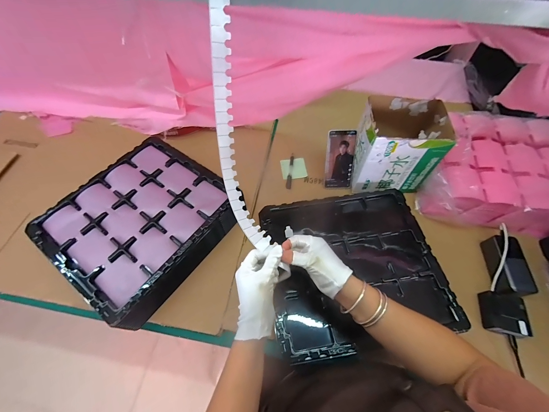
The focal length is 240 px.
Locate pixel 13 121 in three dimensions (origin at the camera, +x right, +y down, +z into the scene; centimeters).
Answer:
(-89.0, -28.9, 82.6)

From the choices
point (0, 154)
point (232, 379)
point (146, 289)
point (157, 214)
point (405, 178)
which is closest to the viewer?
point (232, 379)

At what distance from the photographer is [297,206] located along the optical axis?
60.7 centimetres

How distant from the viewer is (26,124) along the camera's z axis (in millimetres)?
818

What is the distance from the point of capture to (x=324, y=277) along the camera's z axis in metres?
0.394

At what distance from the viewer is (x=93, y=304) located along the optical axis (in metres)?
0.468

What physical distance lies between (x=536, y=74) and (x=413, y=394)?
69.2 centimetres

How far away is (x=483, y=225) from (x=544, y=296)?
18.8cm

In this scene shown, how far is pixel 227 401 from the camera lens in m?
0.329

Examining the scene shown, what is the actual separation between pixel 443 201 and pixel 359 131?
0.265 metres

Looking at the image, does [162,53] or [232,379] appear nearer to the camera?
[232,379]

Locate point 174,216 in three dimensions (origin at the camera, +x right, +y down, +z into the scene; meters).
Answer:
(-0.237, 0.024, 0.572)

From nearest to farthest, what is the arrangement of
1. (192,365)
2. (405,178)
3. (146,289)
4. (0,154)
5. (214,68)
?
(214,68)
(146,289)
(405,178)
(0,154)
(192,365)

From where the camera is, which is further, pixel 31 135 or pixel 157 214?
pixel 31 135

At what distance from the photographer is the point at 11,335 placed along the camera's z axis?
1219 millimetres

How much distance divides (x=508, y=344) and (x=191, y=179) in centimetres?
78.9

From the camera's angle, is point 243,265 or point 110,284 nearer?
point 243,265

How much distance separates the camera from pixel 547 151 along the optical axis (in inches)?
24.91

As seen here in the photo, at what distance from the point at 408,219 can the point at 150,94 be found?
0.764m

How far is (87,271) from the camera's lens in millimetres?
505

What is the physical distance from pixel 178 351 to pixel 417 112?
4.657 feet

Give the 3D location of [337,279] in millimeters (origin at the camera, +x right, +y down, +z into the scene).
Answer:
(100, 116, 386)

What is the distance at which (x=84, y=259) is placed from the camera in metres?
0.524
